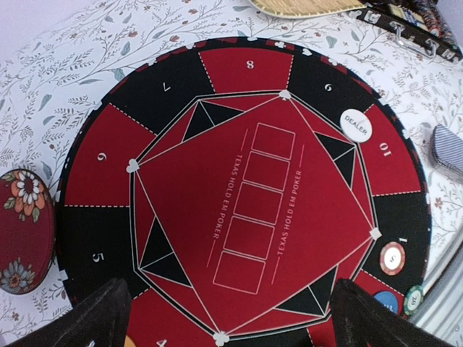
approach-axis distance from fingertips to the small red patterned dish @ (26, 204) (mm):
132
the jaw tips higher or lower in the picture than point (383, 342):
higher
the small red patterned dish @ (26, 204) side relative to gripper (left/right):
left
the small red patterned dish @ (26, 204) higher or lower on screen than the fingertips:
higher
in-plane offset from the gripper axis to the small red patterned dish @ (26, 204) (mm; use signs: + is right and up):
-257, -54
